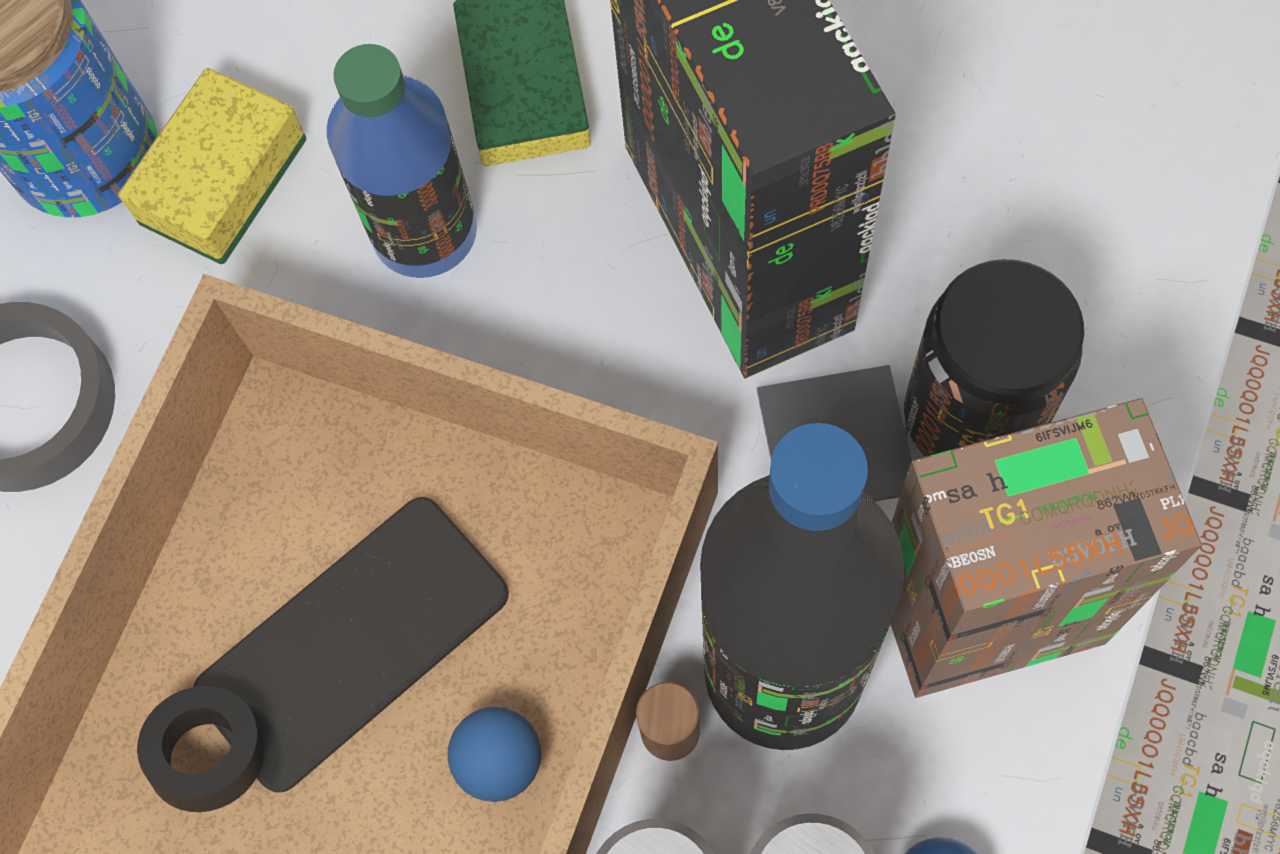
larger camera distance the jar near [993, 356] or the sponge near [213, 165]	The sponge
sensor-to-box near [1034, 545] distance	64 centimetres
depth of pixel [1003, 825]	77 centimetres
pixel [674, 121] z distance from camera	75 centimetres
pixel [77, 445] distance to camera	84 centimetres
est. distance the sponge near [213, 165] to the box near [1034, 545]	47 centimetres
